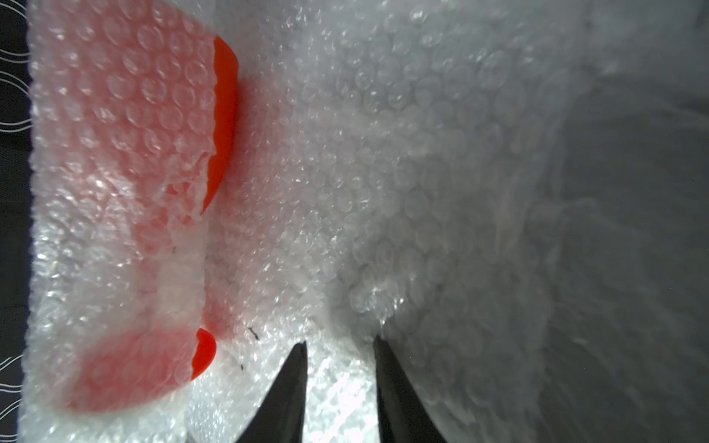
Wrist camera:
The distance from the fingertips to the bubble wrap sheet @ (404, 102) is 9 cm.
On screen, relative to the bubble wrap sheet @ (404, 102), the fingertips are lower.
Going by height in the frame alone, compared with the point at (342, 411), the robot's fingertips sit higher.
